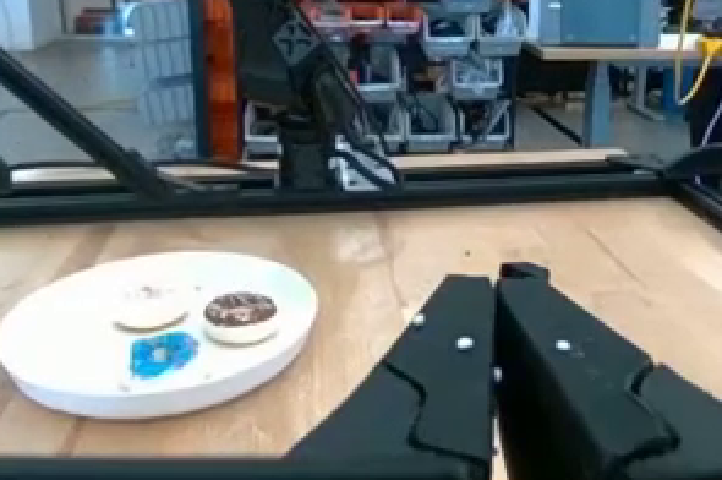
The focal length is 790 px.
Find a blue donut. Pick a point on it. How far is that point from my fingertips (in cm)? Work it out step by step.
Where the fingertips would meet: at (490, 291), depth: about 10.9 cm
Blue donut: at (167, 351), depth: about 46.7 cm
Ahead = object depth - fingertip depth = 46.7 - 10.9 = 35.8 cm
Right of the fingertips: about -15.6 cm
Down from the fingertips: about 9.7 cm
Total distance = sqrt(ahead^2 + right^2 + down^2) = sqrt(35.8^2 + (-15.6)^2 + 9.7^2) = 40.2 cm
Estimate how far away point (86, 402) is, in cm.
41.9
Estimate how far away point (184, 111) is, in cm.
278.2
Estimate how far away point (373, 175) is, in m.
0.786
